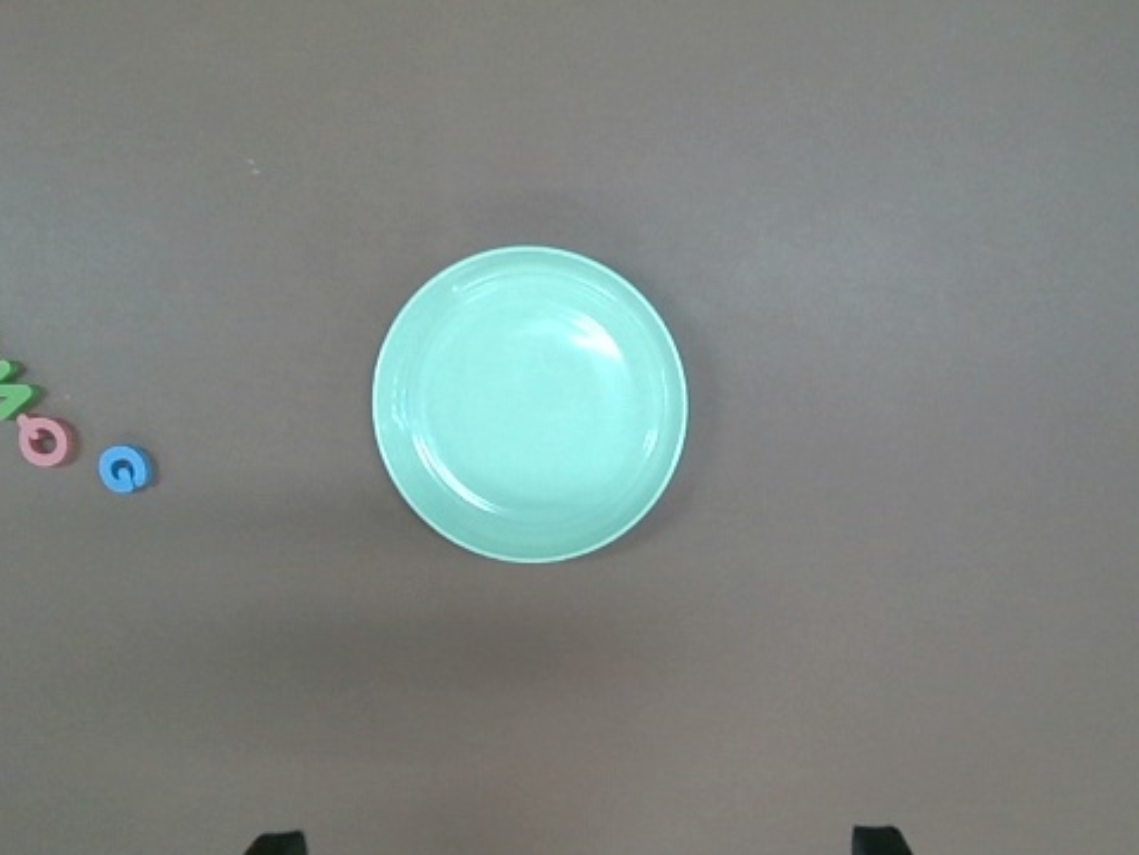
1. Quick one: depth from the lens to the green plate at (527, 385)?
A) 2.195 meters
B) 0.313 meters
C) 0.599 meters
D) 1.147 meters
C
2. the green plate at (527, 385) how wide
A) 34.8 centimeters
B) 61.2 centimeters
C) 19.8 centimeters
C
